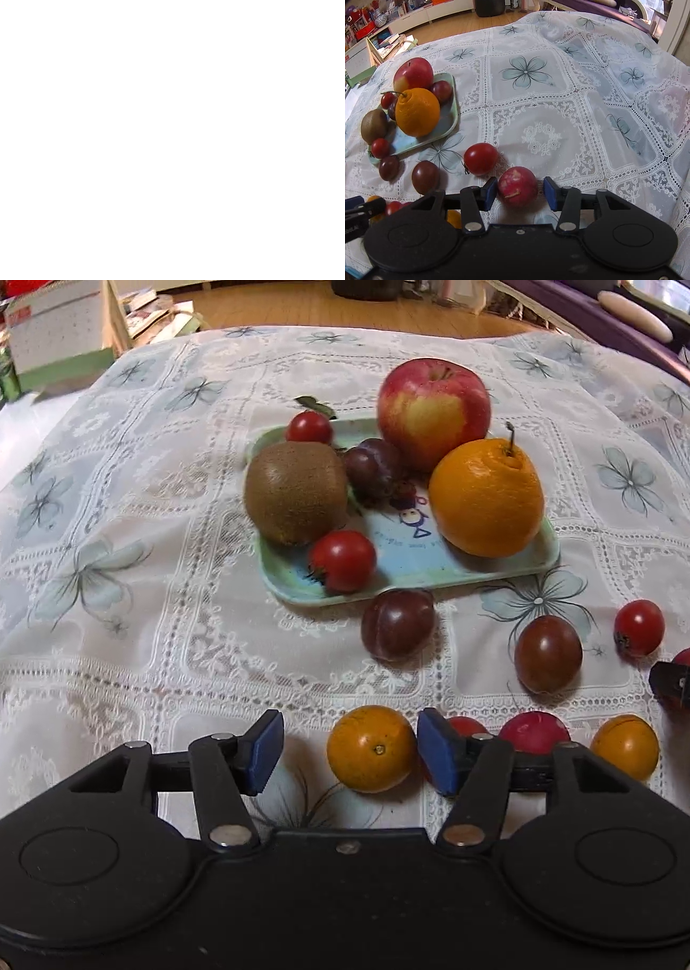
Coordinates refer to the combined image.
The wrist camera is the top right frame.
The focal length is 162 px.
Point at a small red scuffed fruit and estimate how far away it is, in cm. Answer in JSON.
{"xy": [518, 186], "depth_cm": 13.1}
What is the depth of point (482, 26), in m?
1.385
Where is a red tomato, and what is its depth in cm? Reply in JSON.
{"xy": [480, 158], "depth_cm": 15.8}
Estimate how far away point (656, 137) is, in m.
0.173
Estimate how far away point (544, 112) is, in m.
0.207
